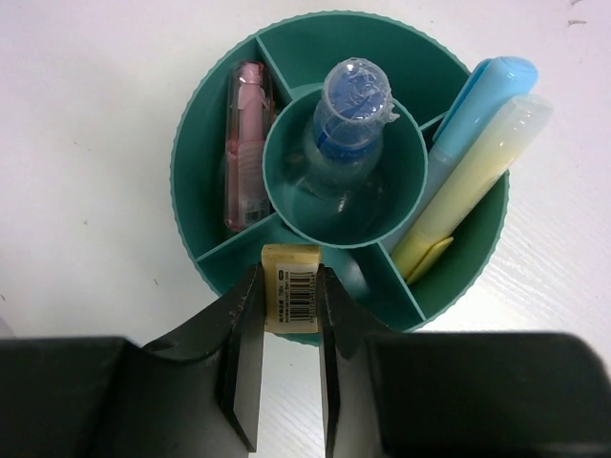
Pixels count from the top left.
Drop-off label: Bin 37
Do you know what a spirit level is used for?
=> A spirit level is used to check whether a surface is perfectly horizontal or vertical.
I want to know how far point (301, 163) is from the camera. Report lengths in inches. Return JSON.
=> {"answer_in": 6.0}
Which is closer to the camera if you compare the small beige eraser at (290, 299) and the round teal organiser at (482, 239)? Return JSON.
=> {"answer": "small beige eraser"}
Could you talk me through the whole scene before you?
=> A round teal organiser with divided sections sits on a white surface, holding a clear item in its central cup and several slim items around it. Two dark gripper fingers reach in from the bottom of the view. Between their tips is a small beige block with a barcode on it, over the organiser's near edge.
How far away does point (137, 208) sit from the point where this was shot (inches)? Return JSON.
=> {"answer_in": 10.1}
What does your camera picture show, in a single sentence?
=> It shows a dark gripper with a small barcoded block between its fingertips, above a divided teal container that holds a few pen-like items and a clear bottle-like item.
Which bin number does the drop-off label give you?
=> The label gives bin 37.
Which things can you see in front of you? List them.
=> I can see a round teal organiser, a clear bottle-like item with a blue band, a pinkish-red tube, a light-blue pen-like stick, a pale yellow pen-like stick, and a small beige block with a barcode between dark gripper fingers.
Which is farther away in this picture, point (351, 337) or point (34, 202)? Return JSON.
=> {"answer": "point (34, 202)"}
